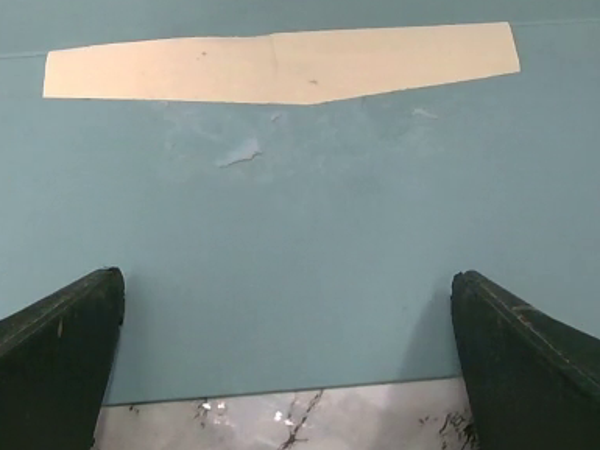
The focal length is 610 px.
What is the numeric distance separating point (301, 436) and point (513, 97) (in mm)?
116

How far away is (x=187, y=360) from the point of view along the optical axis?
0.148 meters

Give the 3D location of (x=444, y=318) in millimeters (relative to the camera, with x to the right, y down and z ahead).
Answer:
(36, 23, 151)

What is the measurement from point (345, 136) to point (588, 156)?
0.070 m

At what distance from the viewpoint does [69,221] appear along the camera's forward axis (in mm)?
165

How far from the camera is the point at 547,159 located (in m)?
0.172

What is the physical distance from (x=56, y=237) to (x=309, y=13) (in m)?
0.105

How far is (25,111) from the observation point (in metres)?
0.182

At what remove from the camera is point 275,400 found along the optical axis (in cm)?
14.3

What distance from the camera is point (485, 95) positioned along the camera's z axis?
7.17 inches

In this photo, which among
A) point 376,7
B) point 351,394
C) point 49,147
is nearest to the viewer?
point 351,394

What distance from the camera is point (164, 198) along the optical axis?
6.60 inches

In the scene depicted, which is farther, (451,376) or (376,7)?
(376,7)

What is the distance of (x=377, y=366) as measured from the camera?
14.6 centimetres

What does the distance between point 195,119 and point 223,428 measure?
3.47 inches

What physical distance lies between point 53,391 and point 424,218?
0.325 feet

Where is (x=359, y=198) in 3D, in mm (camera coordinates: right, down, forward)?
(16, -7, 167)

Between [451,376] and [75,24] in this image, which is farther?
[75,24]

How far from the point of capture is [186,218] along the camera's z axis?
0.165 m

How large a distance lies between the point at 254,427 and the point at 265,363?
0.015m

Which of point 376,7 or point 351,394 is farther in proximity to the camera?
point 376,7

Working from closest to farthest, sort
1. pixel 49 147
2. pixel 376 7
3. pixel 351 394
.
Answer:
pixel 351 394
pixel 49 147
pixel 376 7

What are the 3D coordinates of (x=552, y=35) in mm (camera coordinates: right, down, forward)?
(81, -61, 193)
